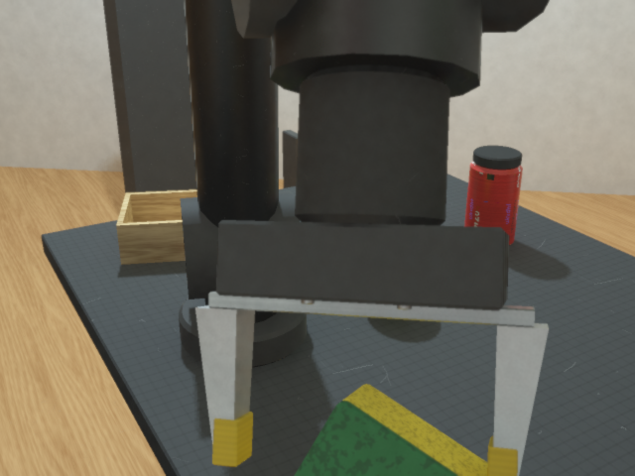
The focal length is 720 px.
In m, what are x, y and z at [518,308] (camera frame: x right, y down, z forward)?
(0.068, 0.024, 0.240)

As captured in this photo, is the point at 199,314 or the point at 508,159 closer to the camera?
the point at 199,314

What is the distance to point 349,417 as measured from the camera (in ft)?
0.796

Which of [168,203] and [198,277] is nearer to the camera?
[198,277]

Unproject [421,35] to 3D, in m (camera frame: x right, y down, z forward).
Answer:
(0.033, -0.065, 0.228)

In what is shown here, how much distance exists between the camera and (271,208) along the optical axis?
2.220 ft

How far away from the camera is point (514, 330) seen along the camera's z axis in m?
0.238

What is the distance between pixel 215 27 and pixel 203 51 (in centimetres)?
2.4

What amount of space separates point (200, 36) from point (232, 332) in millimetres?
377

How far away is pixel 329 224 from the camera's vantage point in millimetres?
243

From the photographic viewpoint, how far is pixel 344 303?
0.844 feet

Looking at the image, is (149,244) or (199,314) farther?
(149,244)

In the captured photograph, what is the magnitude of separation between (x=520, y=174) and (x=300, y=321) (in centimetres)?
38.0

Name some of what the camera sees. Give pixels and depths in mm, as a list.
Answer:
- jar (494, 188): 916 mm

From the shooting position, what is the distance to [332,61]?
0.238m

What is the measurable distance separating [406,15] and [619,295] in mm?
711

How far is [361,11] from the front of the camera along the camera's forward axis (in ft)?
0.744

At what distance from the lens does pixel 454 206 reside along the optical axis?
43.33 inches
